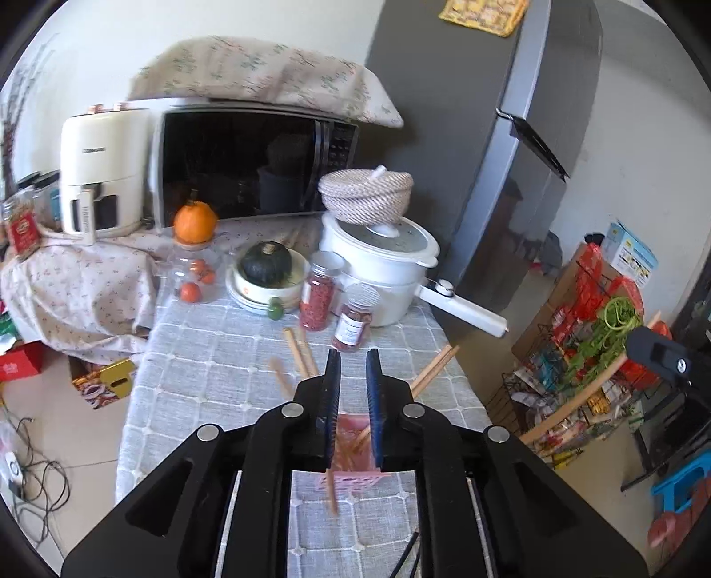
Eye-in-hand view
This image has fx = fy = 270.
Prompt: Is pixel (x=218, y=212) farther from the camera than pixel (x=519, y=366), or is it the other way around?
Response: Farther: pixel (x=519, y=366)

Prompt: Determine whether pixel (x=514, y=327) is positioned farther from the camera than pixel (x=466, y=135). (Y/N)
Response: Y

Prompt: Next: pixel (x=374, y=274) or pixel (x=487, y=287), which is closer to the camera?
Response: Closer: pixel (x=374, y=274)

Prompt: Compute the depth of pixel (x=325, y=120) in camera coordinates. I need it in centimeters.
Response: Depth: 53.2 centimeters.

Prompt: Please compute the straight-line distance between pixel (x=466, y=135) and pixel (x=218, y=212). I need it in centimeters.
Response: Roughly 61.5 centimeters in a straight line.

